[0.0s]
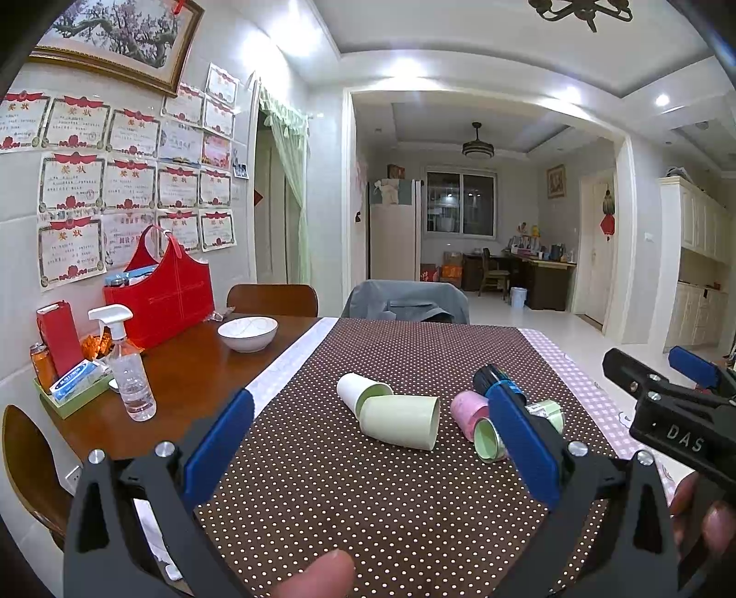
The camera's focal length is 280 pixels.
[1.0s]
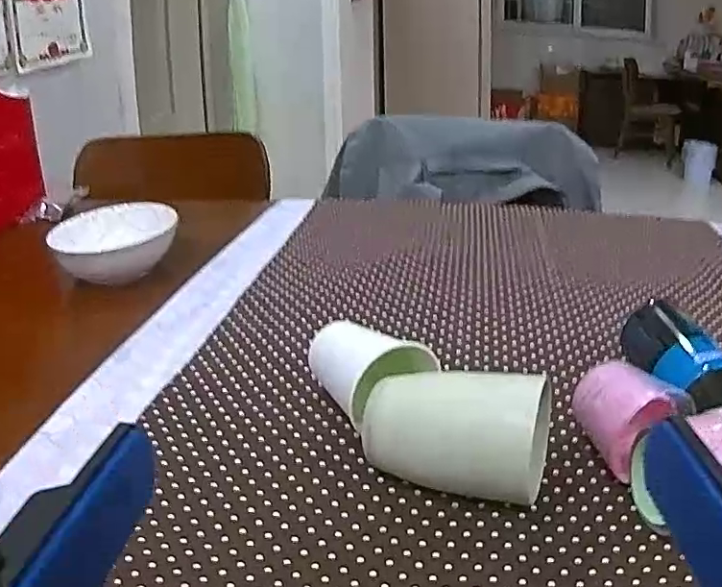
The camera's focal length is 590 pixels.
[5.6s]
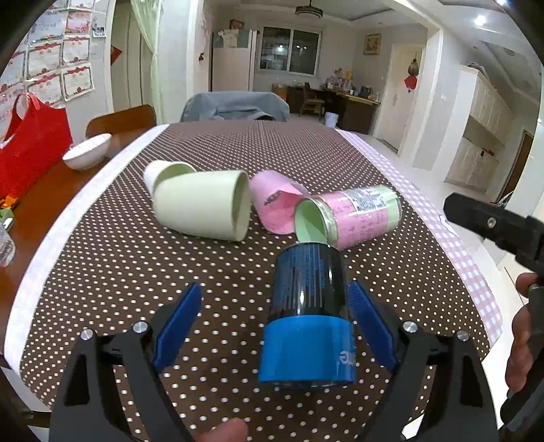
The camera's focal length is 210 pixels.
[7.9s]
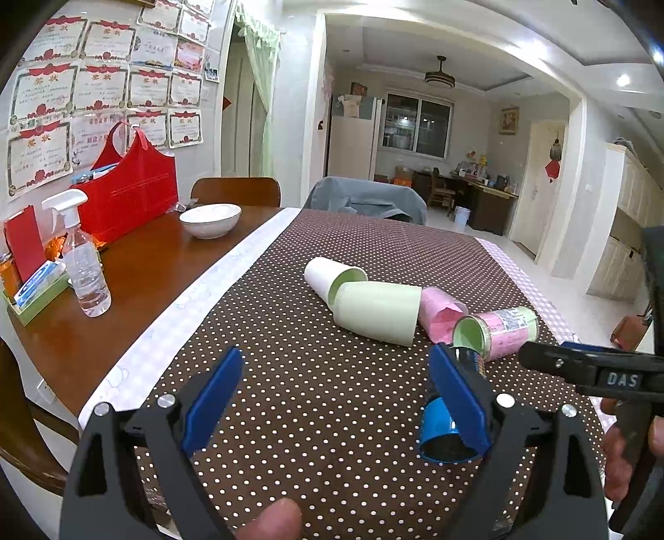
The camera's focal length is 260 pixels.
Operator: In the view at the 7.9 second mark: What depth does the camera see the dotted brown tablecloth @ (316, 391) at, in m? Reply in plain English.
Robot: The dotted brown tablecloth @ (316, 391) is at a depth of 0.25 m.
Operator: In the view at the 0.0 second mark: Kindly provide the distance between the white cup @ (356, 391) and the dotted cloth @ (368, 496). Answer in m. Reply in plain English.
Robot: distance from the white cup @ (356, 391) to the dotted cloth @ (368, 496) is roughly 0.17 m
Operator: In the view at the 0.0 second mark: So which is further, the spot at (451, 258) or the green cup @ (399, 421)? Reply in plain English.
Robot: Seen from the camera, of the spot at (451, 258) and the green cup @ (399, 421) the further one is the spot at (451, 258).
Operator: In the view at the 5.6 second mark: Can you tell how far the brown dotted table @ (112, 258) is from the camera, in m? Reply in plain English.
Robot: The brown dotted table @ (112, 258) is at a depth of 0.20 m.
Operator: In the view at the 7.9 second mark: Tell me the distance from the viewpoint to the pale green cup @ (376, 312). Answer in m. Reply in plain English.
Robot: The z-distance from the camera to the pale green cup @ (376, 312) is 0.30 m.
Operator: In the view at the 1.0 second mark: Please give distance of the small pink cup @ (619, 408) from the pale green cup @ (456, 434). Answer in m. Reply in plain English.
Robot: The distance of the small pink cup @ (619, 408) from the pale green cup @ (456, 434) is about 0.11 m.
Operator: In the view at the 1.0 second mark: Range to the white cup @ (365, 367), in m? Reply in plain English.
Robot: The camera depth at the white cup @ (365, 367) is 0.38 m.
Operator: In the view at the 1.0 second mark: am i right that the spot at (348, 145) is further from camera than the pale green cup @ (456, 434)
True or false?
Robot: True
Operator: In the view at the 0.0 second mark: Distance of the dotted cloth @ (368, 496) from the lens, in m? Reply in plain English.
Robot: Along the camera's viewing axis, the dotted cloth @ (368, 496) is 0.29 m out.
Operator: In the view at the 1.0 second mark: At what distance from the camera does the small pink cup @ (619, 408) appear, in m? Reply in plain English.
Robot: The distance from the camera to the small pink cup @ (619, 408) is 0.33 m.
